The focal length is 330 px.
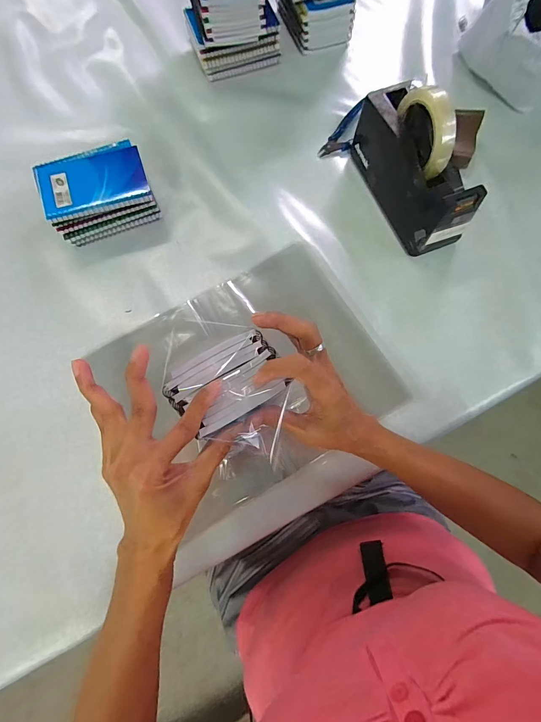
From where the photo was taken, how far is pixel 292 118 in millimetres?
526

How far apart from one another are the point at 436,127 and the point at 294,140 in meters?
0.224

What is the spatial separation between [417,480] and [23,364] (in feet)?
1.571

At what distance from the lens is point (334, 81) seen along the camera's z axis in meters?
0.546

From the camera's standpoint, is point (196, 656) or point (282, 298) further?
point (196, 656)

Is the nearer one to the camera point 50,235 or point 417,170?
point 417,170

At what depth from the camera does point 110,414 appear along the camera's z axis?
0.255 metres

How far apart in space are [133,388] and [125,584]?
159 mm

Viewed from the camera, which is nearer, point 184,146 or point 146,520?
point 146,520

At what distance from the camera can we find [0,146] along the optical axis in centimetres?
51.0

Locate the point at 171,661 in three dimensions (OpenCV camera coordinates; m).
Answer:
(-0.291, 0.879, 0.972)

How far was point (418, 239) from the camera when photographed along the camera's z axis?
427 millimetres

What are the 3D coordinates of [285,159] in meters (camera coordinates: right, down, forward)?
(0.023, -0.314, 0.507)

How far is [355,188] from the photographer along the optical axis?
1.592ft

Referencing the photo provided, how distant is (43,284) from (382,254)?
0.467 meters

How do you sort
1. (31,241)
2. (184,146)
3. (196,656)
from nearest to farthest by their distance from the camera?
(31,241)
(184,146)
(196,656)

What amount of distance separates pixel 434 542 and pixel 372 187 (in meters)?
0.485

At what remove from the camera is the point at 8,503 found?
368mm

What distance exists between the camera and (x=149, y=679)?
10.60 inches

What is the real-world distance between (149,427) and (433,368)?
0.344m

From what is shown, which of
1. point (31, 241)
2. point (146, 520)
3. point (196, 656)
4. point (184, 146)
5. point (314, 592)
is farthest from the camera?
point (196, 656)

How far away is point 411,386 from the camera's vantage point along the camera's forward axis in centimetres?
40.6

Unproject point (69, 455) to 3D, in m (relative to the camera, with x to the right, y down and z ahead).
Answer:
(-0.238, 0.112, 0.391)
